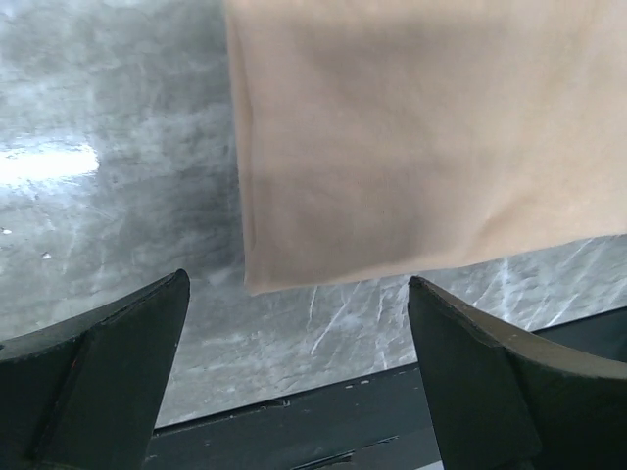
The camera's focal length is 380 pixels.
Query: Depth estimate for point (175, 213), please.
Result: 0.160 m.
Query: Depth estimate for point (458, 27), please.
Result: 0.158 m.
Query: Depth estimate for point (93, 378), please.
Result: 0.086 m.
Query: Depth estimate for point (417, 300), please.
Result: 0.134 m.
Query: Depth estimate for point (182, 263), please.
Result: 0.172 m.
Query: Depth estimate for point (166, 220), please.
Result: 0.161 m.
